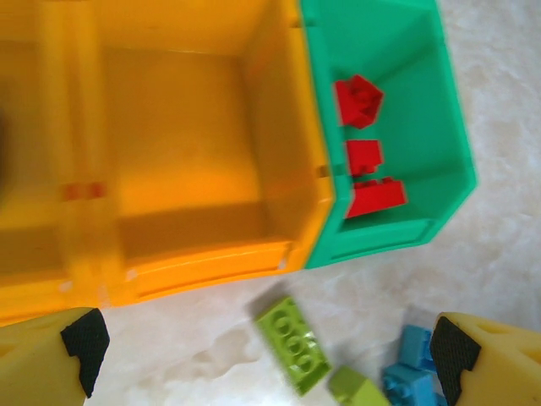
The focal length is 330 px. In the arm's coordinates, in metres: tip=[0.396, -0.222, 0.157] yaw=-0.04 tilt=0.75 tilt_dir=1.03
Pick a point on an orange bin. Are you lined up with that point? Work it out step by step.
Orange bin: at (203, 263)
Going straight down, the gripper lands at: (180, 293)
Gap right in the image ≈ 0.005 m
Gap up in the image ≈ 0.019 m
Image right, in the arm's axes = (cos(yaw), sin(yaw)) = (cos(-0.04), sin(-0.04)) = (0.999, -0.040)
Image up, in the arm's axes = (-sin(yaw), cos(yaw)) = (0.040, 0.999)
Move = gap right × image right + gap up × image up = 0.005 × (0.999, -0.040) + 0.019 × (0.040, 0.999) = (0.006, 0.019) m
Target = tip + move = (0.396, -0.222) + (0.006, 0.019) = (0.402, -0.203) m
Distance to move = √(0.006² + 0.019²) = 0.01992 m
Lined up (within 0.02 m)? 0.01992 < 0.02, so yes
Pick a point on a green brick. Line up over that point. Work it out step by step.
Green brick: at (292, 344)
Going straight down, the gripper lands at: (180, 293)
Gap right in the image ≈ 0.080 m
Gap up in the image ≈ -0.037 m
Image right, in the arm's axes = (cos(yaw), sin(yaw)) = (cos(-0.04), sin(-0.04)) = (0.999, -0.040)
Image up, in the arm's axes = (-sin(yaw), cos(yaw)) = (0.040, 0.999)
Move = gap right × image right + gap up × image up = 0.080 × (0.999, -0.040) + (-0.037) × (0.040, 0.999) = (0.078, -0.040) m
Target = tip + move = (0.396, -0.222) + (0.078, -0.040) = (0.474, -0.262) m
Distance to move = √(0.078² + (-0.040)²) = 0.088 m
Lined up to begin with (within 0.02 m)? 0.088 ≥ 0.02, so no
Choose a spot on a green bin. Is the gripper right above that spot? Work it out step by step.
Green bin: at (440, 110)
Going straight down, the gripper lands at: (180, 293)
Gap right in the image ≈ 0.167 m
Gap up in the image ≈ 0.130 m
Image right, in the arm's axes = (cos(yaw), sin(yaw)) = (cos(-0.04), sin(-0.04)) = (0.999, -0.040)
Image up, in the arm's axes = (-sin(yaw), cos(yaw)) = (0.040, 0.999)
Move = gap right × image right + gap up × image up = 0.167 × (0.999, -0.040) + 0.130 × (0.040, 0.999) = (0.172, 0.123) m
Target = tip + move = (0.396, -0.222) + (0.172, 0.123) = (0.568, -0.099) m
Distance to move = √(0.172² + 0.123²) = 0.211 m
Lined up (within 0.02 m)? 0.211 ≥ 0.02, so no
